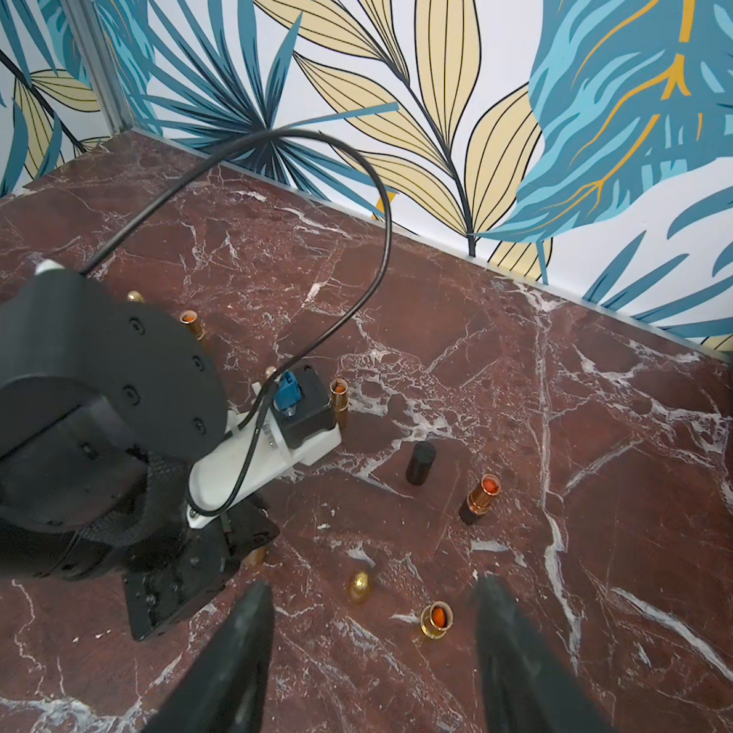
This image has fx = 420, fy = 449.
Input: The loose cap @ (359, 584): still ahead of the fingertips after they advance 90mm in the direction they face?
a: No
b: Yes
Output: b
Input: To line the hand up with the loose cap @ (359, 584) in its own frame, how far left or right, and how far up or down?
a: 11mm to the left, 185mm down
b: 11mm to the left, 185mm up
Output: a
